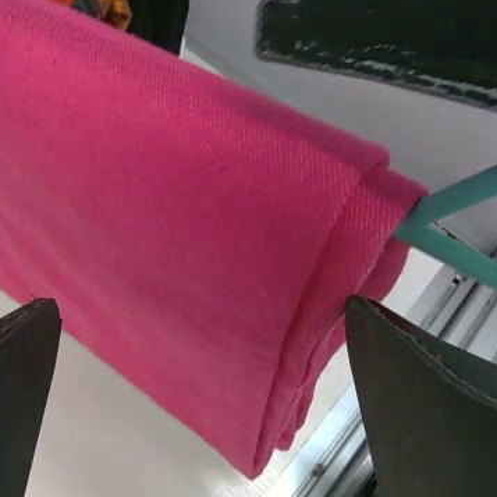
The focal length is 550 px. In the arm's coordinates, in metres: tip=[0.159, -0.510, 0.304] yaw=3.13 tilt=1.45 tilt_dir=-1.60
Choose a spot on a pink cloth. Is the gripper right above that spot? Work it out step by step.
Pink cloth: at (199, 226)
Where the gripper would land: (143, 483)
Error right in the image ≈ 0.001 m
Error up in the image ≈ 0.029 m
Image right, in the arm's axes = (cos(yaw), sin(yaw)) = (cos(3.13), sin(3.13)) = (-1.000, 0.012)
Image up, in the arm's axes = (-sin(yaw), cos(yaw)) = (-0.012, -1.000)
Move = error right × image right + error up × image up = 0.001 × (-1.000, 0.012) + 0.029 × (-0.012, -1.000) = (-0.001, -0.029) m
New position = tip + move = (0.159, -0.510) + (-0.001, -0.029) = (0.158, -0.539) m
Distance to move = √((-0.001)² + (-0.029)²) = 0.029 m
Lined up (within 0.02 m)? 0.029 ≥ 0.02, so no
